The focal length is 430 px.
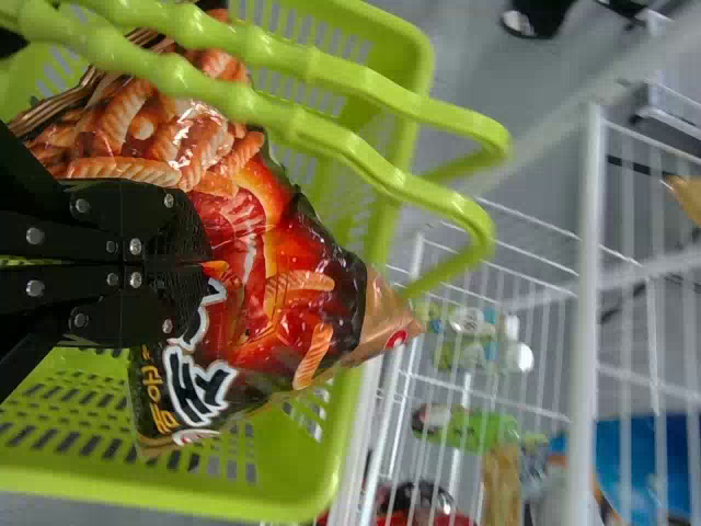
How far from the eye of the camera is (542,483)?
0.41 m

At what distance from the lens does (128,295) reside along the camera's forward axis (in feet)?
0.42

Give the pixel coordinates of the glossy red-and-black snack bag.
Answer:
(253, 214)

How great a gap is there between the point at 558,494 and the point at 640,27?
2.45 metres

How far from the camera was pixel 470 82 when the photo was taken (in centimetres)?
169.2

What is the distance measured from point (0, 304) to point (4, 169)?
29 millimetres

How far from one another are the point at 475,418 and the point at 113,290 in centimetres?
63.3

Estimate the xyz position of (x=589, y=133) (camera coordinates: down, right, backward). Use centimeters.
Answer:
(-8.4, 15.5, -28.3)

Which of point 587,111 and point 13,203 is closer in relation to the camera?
point 13,203

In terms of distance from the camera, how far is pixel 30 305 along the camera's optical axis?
0.10 meters

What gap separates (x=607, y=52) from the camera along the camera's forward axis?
1.98 m

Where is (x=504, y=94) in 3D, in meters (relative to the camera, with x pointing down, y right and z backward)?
(-0.671, 0.601, -1.735)

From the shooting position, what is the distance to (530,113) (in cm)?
175.7

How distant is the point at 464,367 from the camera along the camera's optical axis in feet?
2.40

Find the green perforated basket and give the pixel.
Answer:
(273, 495)

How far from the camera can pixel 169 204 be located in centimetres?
14.6

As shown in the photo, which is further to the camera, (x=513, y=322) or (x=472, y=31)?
(x=472, y=31)

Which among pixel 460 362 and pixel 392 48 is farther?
pixel 460 362

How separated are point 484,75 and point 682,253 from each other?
1470 millimetres
